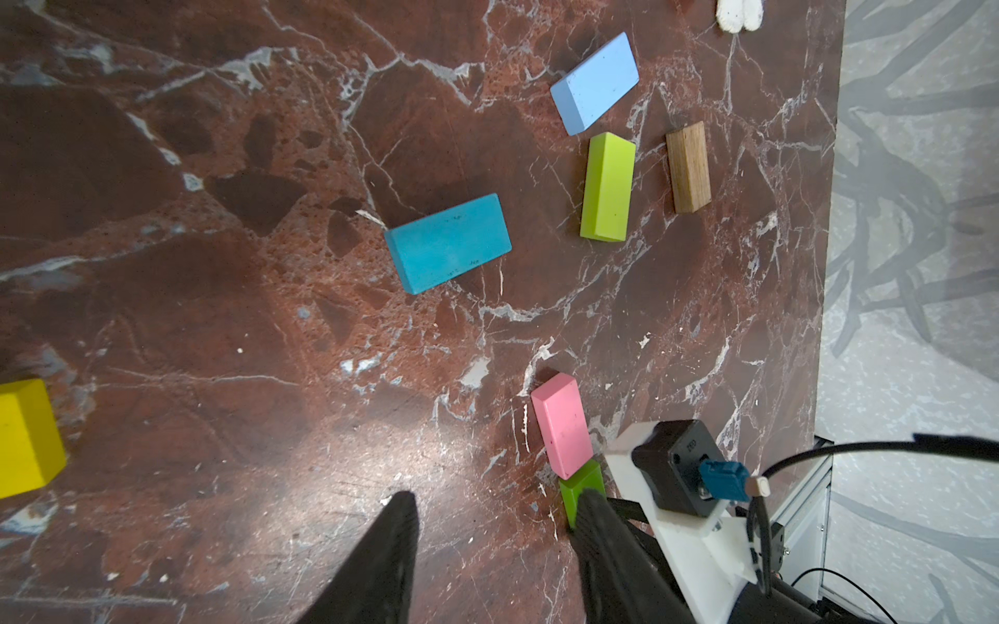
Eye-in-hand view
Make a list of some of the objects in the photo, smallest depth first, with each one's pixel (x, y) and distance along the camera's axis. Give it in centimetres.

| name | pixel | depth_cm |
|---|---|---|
| light blue block | [426, 252] | 16.7 |
| white plastic object | [709, 559] | 17.1 |
| light blue block | [592, 88] | 20.9 |
| pink block | [557, 403] | 22.3 |
| lime green block | [608, 185] | 22.6 |
| brown wooden block | [686, 147] | 26.6 |

